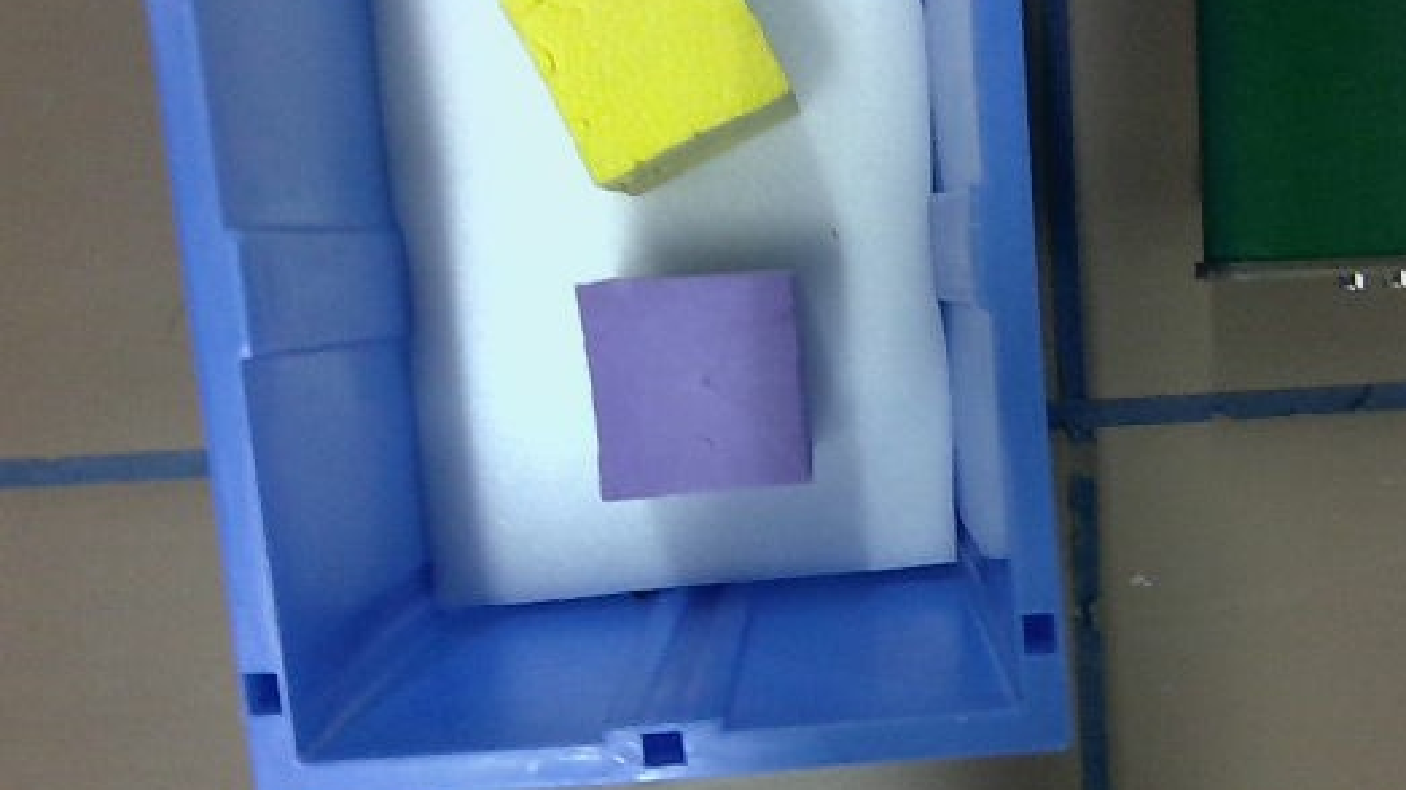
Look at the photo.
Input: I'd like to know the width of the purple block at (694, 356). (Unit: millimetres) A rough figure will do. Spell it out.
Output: fifty-six millimetres
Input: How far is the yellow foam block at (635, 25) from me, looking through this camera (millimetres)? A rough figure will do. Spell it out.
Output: three hundred thirty-four millimetres
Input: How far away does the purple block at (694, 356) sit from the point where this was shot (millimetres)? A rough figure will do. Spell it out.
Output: three hundred forty-three millimetres
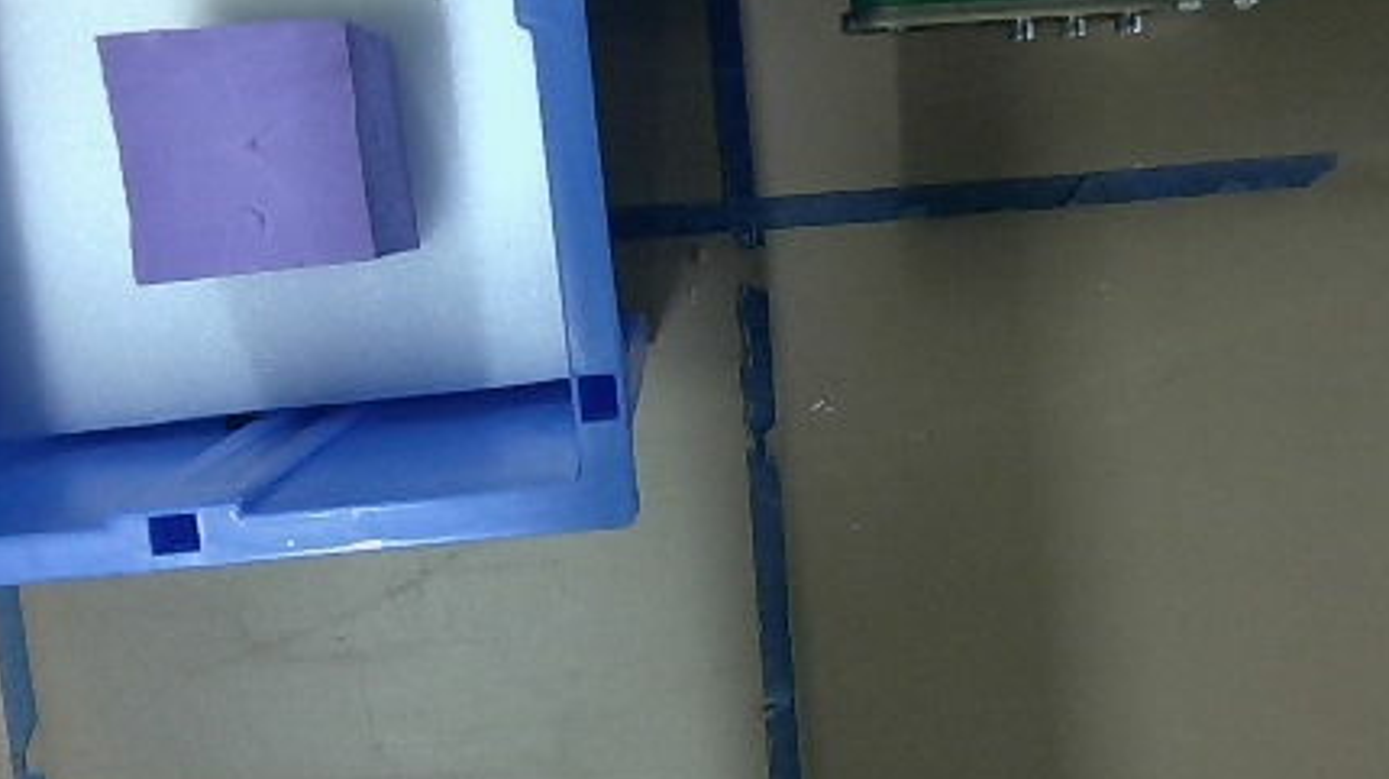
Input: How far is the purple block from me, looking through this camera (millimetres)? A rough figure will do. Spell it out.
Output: three hundred sixty-one millimetres
